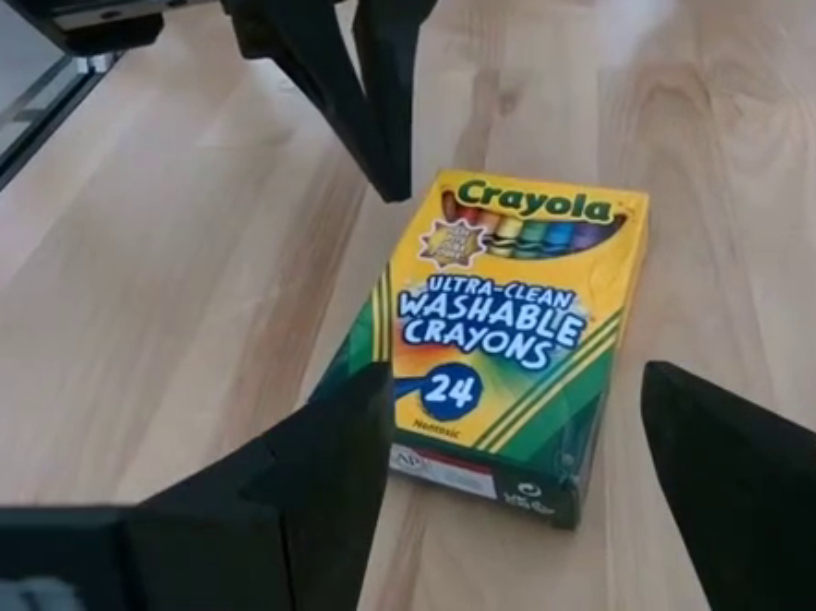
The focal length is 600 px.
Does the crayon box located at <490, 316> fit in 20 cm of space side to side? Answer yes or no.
yes

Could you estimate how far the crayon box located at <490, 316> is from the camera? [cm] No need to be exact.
17

